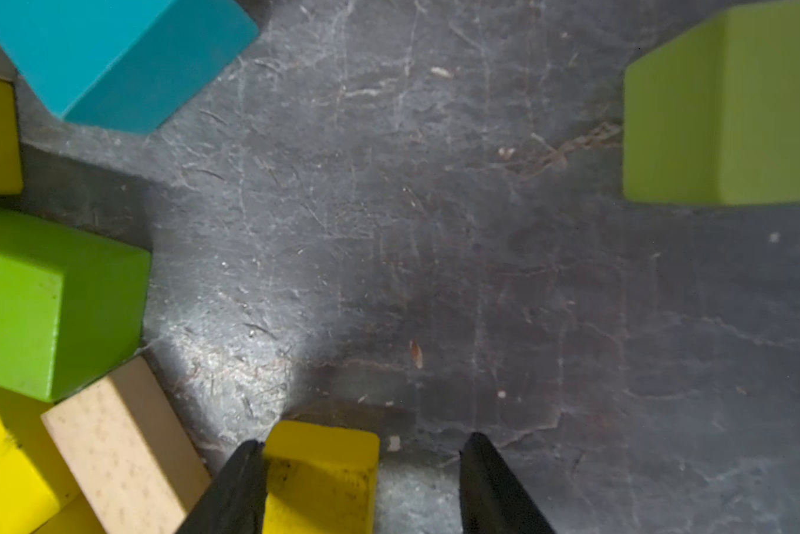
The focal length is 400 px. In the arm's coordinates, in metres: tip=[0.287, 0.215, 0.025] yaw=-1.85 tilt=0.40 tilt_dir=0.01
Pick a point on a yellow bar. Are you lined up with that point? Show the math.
Yellow bar: at (322, 516)
Spot straight below the gripper: (361, 467)
Gap right in the picture ≈ -0.009 m
Gap up in the picture ≈ -0.012 m
Picture right, in the arm's axes = (cos(yaw), sin(yaw)) = (cos(-1.85), sin(-1.85)) = (-0.276, -0.961)
Picture up, in the arm's axes = (-sin(yaw), cos(yaw)) = (0.961, -0.276)
Move = gap right * picture right + gap up * picture up = -0.009 * (-0.276, -0.961) + (-0.012) * (0.961, -0.276) = (-0.009, 0.012) m
Target = tip + move = (0.287, 0.215) + (-0.009, 0.012) = (0.278, 0.227) m
Distance to move = sqrt((-0.009)^2 + 0.012^2) = 0.015 m
Lined up (within 0.02 m)? 0.015 < 0.02, so yes
